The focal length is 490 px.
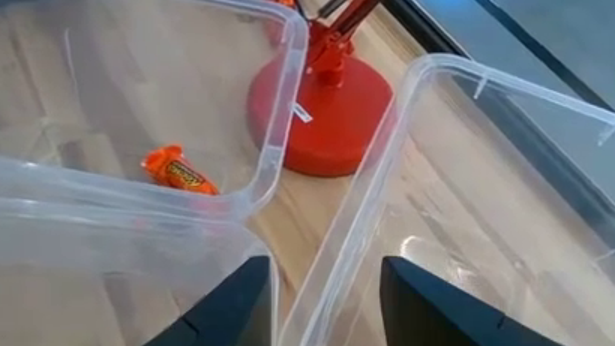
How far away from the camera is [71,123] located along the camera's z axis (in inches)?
17.62

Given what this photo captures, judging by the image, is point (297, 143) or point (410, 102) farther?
point (297, 143)

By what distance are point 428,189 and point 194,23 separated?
317 mm

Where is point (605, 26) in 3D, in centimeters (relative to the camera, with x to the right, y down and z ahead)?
(132.2, -65.3, 223.1)

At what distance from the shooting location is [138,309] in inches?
14.01

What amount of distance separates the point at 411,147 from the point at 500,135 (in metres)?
0.10

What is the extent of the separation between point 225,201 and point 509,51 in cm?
205.2

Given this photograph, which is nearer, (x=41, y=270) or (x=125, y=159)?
(x=41, y=270)

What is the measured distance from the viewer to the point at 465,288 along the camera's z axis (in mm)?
403

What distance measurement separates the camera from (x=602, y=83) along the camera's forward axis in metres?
1.99

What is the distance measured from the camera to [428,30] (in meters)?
0.57

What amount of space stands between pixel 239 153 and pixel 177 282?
137 millimetres

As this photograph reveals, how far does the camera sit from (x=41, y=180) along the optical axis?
23.1 cm

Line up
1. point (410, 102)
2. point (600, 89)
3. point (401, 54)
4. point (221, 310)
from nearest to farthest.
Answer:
point (221, 310) < point (410, 102) < point (401, 54) < point (600, 89)

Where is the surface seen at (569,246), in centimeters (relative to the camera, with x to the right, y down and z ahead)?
(23.3, 6.6, 44.0)

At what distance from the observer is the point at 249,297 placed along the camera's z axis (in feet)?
0.27

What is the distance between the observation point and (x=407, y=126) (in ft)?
1.04

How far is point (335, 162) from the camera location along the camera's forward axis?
1.441ft

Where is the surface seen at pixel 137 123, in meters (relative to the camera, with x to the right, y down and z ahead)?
(-0.163, -0.047, 0.458)

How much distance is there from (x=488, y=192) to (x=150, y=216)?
0.33 meters

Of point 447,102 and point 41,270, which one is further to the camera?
point 447,102

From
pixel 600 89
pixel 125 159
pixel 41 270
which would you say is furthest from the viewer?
pixel 600 89

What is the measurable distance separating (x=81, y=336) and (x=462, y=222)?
327mm
